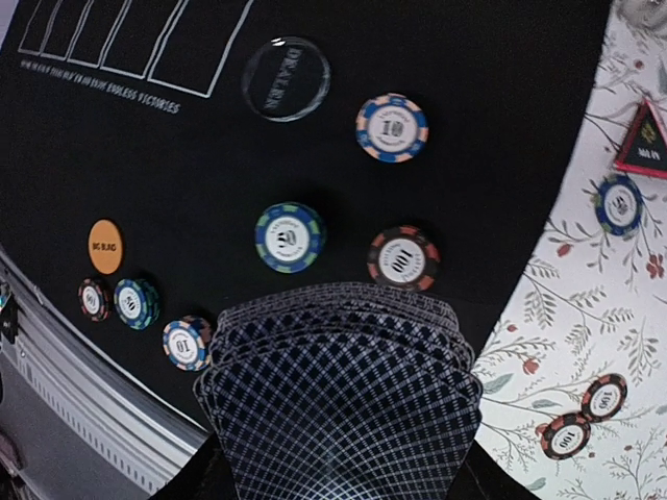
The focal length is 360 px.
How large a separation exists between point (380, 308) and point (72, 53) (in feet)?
1.39

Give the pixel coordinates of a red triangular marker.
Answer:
(645, 141)

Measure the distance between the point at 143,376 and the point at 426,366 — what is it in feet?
1.01

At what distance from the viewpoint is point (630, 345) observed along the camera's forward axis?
0.604ft

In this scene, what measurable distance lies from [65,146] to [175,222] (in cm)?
17.8

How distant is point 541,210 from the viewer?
0.19 meters

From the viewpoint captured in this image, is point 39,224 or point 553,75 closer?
point 553,75

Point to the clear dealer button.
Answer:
[287,78]

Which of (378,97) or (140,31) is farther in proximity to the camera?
(140,31)

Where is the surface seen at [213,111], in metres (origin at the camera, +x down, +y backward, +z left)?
(-0.099, -0.237, 0.090)

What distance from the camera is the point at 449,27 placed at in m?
0.19

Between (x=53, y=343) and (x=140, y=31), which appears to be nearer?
(x=140, y=31)

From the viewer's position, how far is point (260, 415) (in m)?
0.06

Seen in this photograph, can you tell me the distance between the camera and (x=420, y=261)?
20.2 centimetres

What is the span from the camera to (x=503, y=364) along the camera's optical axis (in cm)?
20.8

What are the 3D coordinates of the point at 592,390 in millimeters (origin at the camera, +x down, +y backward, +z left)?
(101, -192, -182)

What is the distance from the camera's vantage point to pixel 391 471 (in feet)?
0.21

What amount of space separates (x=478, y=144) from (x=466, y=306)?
101mm

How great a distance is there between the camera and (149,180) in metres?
0.26

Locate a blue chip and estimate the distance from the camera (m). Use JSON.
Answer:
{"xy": [620, 203], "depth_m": 0.177}
